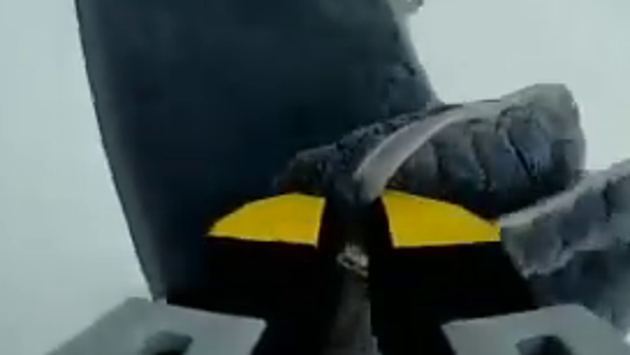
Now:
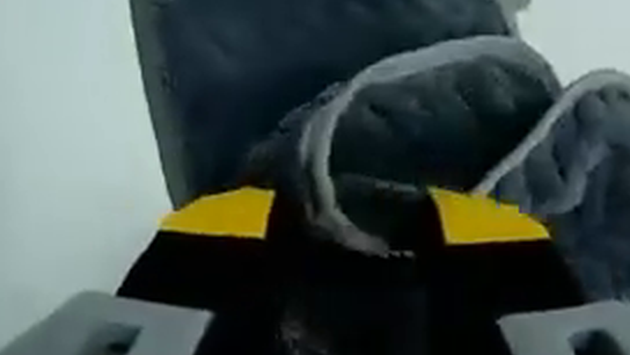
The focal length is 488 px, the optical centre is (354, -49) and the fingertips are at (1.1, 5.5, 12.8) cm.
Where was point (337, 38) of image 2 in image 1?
[250, 45]
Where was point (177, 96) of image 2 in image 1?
[121, 107]
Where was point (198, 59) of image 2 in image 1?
[136, 71]
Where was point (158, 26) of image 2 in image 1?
[102, 40]
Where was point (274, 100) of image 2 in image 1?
[204, 109]
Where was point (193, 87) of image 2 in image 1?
[134, 98]
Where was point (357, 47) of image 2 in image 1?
[267, 52]
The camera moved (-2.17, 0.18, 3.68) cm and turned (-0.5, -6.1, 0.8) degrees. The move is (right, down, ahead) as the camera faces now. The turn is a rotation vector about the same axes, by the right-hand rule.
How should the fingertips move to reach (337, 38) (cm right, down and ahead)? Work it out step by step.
Match in image 1: (250, 45)
Lens distortion: too large to triangulate
Depth ≈ 18.6 cm
Right of the camera = (x − centre x) × depth ÷ focal length = (337 − 354) × 18.6 ÷ 488 = -0.6 cm
Down from the camera = (y − centre y) × depth ÷ focal length = (38 − (-49)) × 18.6 ÷ 488 = 3.3 cm
Offset = (right, down, depth) − fingertips = (-0.6, 3.3, 18.6) − (1.1, 5.5, 12.8) = (-1.7, -2.2, 5.8) cm
Would the fingertips close on that exact spot? no
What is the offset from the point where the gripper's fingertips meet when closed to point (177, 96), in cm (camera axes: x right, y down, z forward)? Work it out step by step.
Match in image 1: (121, 107)
Lens distortion: too large to triangulate
Depth ≈ 14.7 cm
Right of the camera ≈ -5.8 cm
Down from the camera ≈ 4.7 cm
Offset = (right, down, depth) − fingertips = (-5.8, 4.7, 14.7) − (1.1, 5.5, 12.8) = (-6.9, -0.8, 1.9) cm
Would the fingertips close on that exact spot? no
